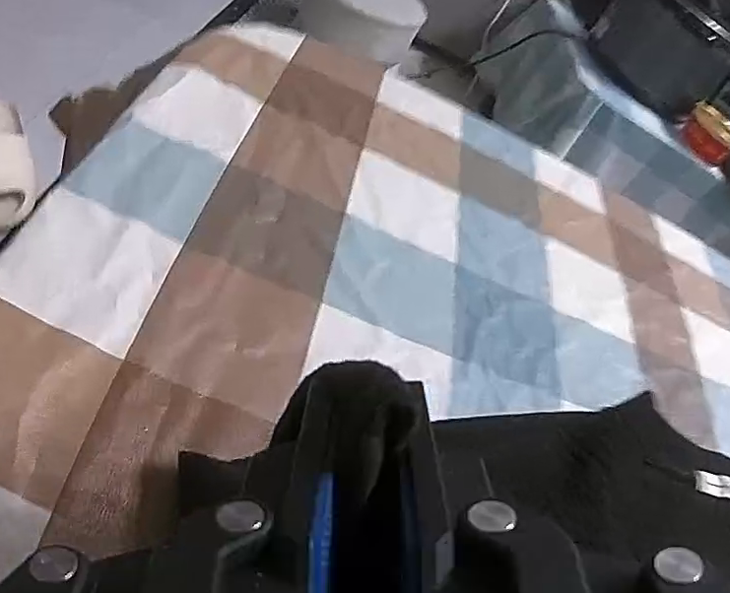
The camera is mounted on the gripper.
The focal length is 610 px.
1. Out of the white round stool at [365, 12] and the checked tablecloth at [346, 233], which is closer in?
The checked tablecloth
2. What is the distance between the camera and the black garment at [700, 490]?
Around 0.33 metres
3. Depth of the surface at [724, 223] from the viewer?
Around 1.36 metres
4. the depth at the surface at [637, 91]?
Around 1.35 metres
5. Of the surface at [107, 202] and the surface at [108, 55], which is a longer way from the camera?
The surface at [108, 55]
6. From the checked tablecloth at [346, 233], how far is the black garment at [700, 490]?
Around 0.27 metres
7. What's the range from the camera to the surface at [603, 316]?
Around 0.41 metres
